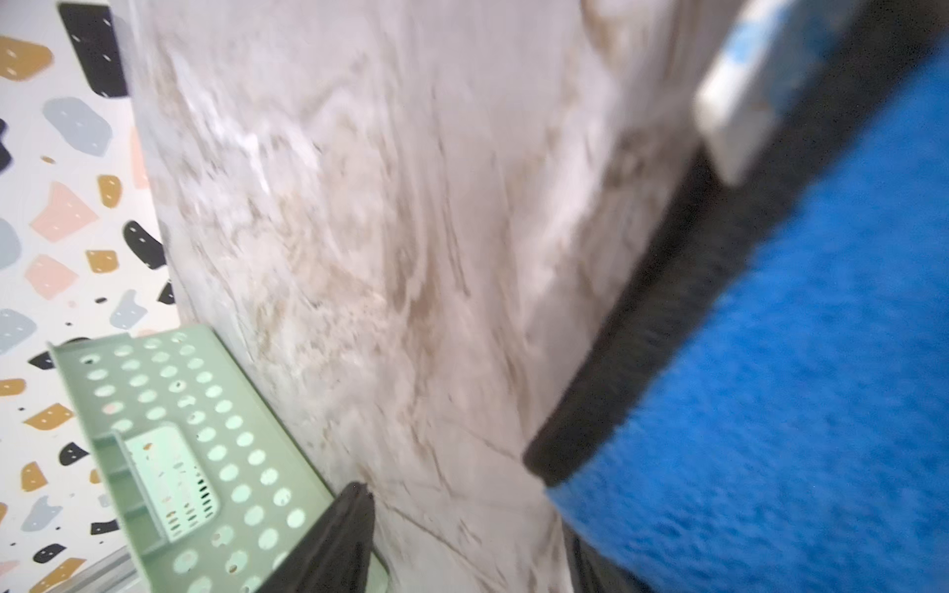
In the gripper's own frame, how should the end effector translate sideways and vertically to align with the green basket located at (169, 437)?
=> 0.179 m to the left, 0.067 m down
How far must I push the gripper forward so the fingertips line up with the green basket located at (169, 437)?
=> approximately 0.082 m
